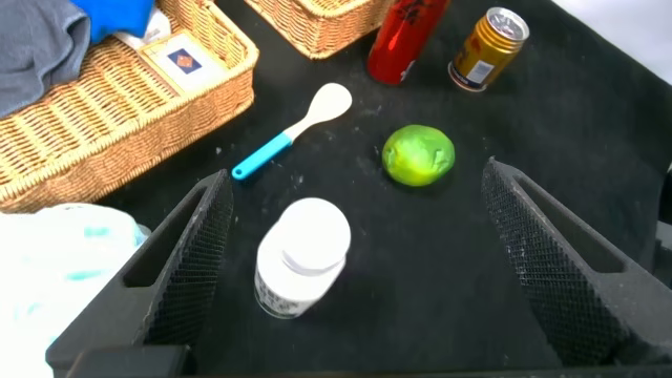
If someone denied that the lime at column 418, row 150 is farther from the camera than the white bottle at column 305, row 246, would they be right or wrong?
Wrong.

Reading the picture as a north-up map, is the lime at column 418, row 150 further south than the white bottle at column 305, row 246?
No.

Under the convention that brightness falls off with distance from the lens in a depth image, which object shows up more brightly, the red can at column 414, row 15 or the white bottle at column 305, row 246?
The white bottle.

Should a gripper that must stay clear of the white bottle at column 305, row 246 avoid moving right from the red can at column 414, row 15, as seen by the camera?
No.

If a tool sweeps the red can at column 414, row 15 leftward in the camera image, does the red can at column 414, row 15 get closer to the white bottle at column 305, row 246?
Yes.

